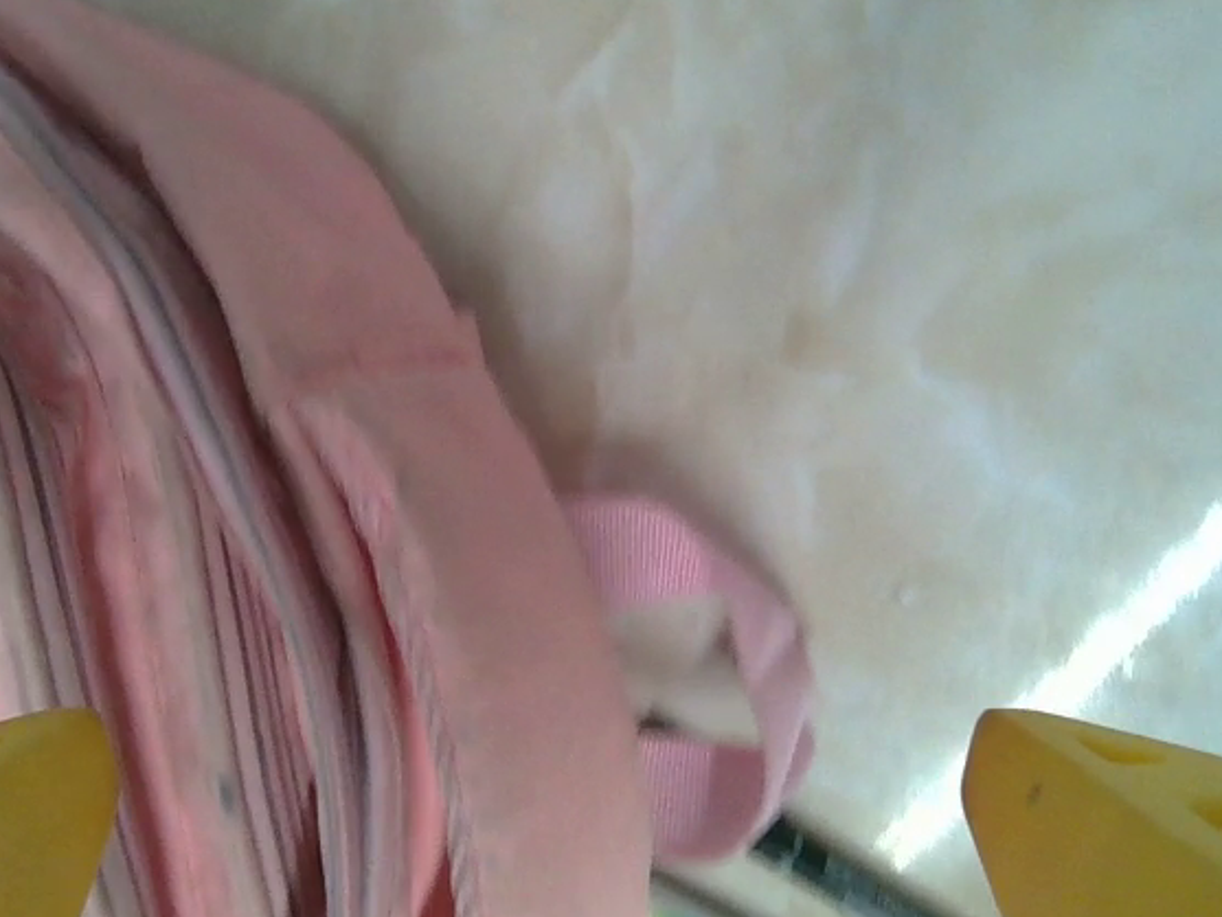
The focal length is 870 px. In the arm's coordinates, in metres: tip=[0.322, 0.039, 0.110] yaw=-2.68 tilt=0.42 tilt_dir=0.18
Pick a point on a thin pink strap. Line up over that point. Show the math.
Thin pink strap: at (718, 793)
Going straight down, the gripper lands at: (729, 445)
Error right in the image ≈ 0.005 m
Error up in the image ≈ -0.084 m
Image right, in the arm's axes = (cos(yaw), sin(yaw)) = (cos(-2.68), sin(-2.68)) = (-0.895, -0.445)
Image up, in the arm's axes = (-sin(yaw), cos(yaw)) = (0.445, -0.895)
Move = error right × image right + error up × image up = 0.005 × (-0.895, -0.445) + (-0.084) × (0.445, -0.895) = (-0.042, 0.073) m
Goal = tip + move = (0.322, 0.039) + (-0.042, 0.073) = (0.280, 0.112) m
Distance to move = √((-0.042)² + 0.073²) = 0.084 m
Already lined up (within 0.02 m)? 0.084 ≥ 0.02, so no
